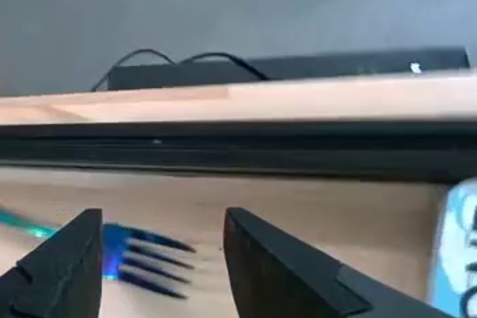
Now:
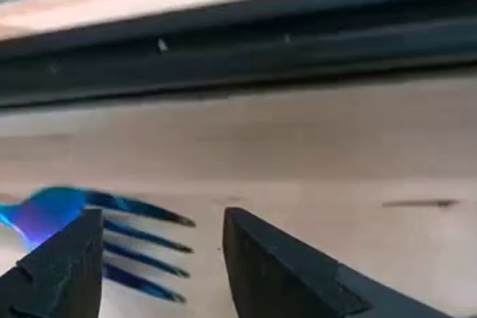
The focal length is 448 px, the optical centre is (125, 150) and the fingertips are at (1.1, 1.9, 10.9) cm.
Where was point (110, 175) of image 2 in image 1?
[134, 216]
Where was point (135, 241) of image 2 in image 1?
[150, 259]
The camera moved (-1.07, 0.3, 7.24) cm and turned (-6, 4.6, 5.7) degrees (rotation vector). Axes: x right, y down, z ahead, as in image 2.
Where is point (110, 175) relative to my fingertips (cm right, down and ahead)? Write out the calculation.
Same point in image 1: (134, 216)
Lens distortion: small
Without the rotation = (134, 216) rotated by (6, -4.6, -5.7) degrees = (102, 169)
Shift in x = 102 - 110 = -8 px, too small to triangulate
Estimated depth ~ 13.7 cm
Right of the camera = (x - centre x) * depth / focal length = (110 - 125) * 13.7 / 448 = -0.5 cm
Down from the camera = (y - centre y) * depth / focal length = (175 - 150) * 13.7 / 448 = 0.8 cm
Offset = (right, down, depth) - fingertips = (-0.5, 0.8, 13.7) - (1.1, 1.9, 10.9) = (-1.6, -1.1, 2.8) cm
Between the fingers? no
